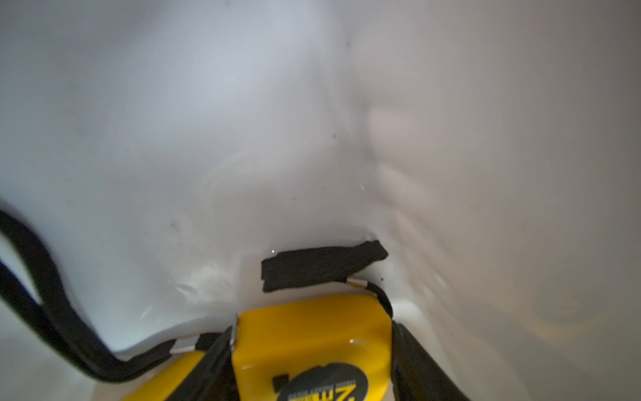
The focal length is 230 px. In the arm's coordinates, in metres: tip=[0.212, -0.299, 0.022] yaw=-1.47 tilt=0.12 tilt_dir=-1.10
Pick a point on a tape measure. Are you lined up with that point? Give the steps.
Tape measure: pixel (312, 342)
Where the gripper would land: (317, 336)
Offset right in the picture ≈ -0.003 m
Offset up in the picture ≈ 0.013 m (as if seen from straight overhead; perspective puts the point's pixel below the landing spot)
Picture right, in the arm's axes = (cos(yaw), sin(yaw)) = (cos(-1.47), sin(-1.47)) = (0.101, -0.995)
Picture up, in the arm's axes = (-sin(yaw), cos(yaw)) = (0.995, 0.101)
Move = offset right × picture right + offset up × picture up = -0.003 × (0.101, -0.995) + 0.013 × (0.995, 0.101) = (0.013, 0.004) m
New position = tip + move = (0.212, -0.299) + (0.013, 0.004) = (0.225, -0.295) m
Length of the move = √(0.013² + 0.004²) = 0.014 m
Lined up (within 0.02 m)? 0.014 < 0.02, so yes
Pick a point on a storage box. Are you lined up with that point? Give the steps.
Storage box: pixel (243, 139)
Where the gripper would land: (317, 336)
Offset right in the picture ≈ -0.022 m
Offset up in the picture ≈ 0.076 m
Picture right, in the arm's axes = (cos(yaw), sin(yaw)) = (cos(-1.47), sin(-1.47)) = (0.101, -0.995)
Picture up, in the arm's axes = (-sin(yaw), cos(yaw)) = (0.995, 0.101)
Move = offset right × picture right + offset up × picture up = -0.022 × (0.101, -0.995) + 0.076 × (0.995, 0.101) = (0.073, 0.030) m
New position = tip + move = (0.212, -0.299) + (0.073, 0.030) = (0.285, -0.269) m
Length of the move = √(0.073² + 0.030²) = 0.079 m
Lined up (within 0.02 m)? 0.079 ≥ 0.02, so no
